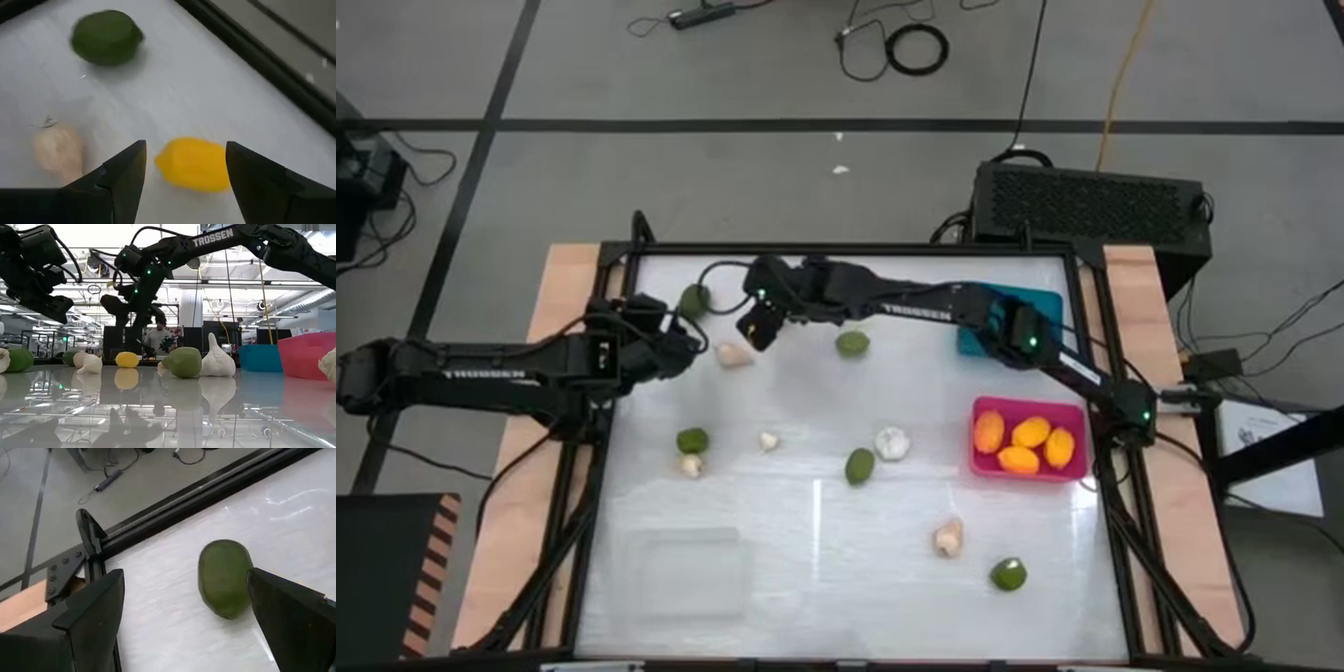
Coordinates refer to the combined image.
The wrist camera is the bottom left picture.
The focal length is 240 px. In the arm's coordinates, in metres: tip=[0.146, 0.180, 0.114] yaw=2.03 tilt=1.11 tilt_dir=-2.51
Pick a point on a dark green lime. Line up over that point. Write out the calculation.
Dark green lime: at (226, 578)
Where the gripper would land: (225, 661)
Error right in the picture ≈ 0.016 m
Error up in the picture ≈ 0.049 m
Picture right, in the arm's axes = (cos(yaw), sin(yaw)) = (cos(2.03), sin(2.03)) = (-0.443, 0.896)
Picture up, in the arm's axes = (-sin(yaw), cos(yaw)) = (-0.896, -0.443)
Move = error right * picture right + error up * picture up = 0.016 * (-0.443, 0.896) + 0.049 * (-0.896, -0.443) = (-0.051, -0.007) m
Target = tip + move = (0.146, 0.180) + (-0.051, -0.007) = (0.095, 0.173) m
Length of the move = sqrt((-0.051)^2 + (-0.007)^2) = 0.051 m
Lined up before the move (within 0.02 m)? 0.051 >= 0.02, so no
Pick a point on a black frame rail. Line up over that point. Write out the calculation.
Black frame rail: at (220, 485)
Where the gripper would land: (225, 661)
Error right in the picture ≈ 0.032 m (as if seen from straight overhead; perspective puts the point's pixel left of the landing spot)
Error up in the picture ≈ 0.202 m
Picture right, in the arm's axes = (cos(yaw), sin(yaw)) = (cos(2.03), sin(2.03)) = (-0.443, 0.896)
Picture up, in the arm's axes = (-sin(yaw), cos(yaw)) = (-0.896, -0.443)
Move = error right * picture right + error up * picture up = 0.032 * (-0.443, 0.896) + 0.202 * (-0.896, -0.443) = (-0.195, -0.061) m
Target = tip + move = (0.146, 0.180) + (-0.195, -0.061) = (-0.049, 0.119) m
Length of the move = sqrt((-0.195)^2 + (-0.061)^2) = 0.204 m
Lined up before the move (within 0.02 m)? 0.204 >= 0.02, so no
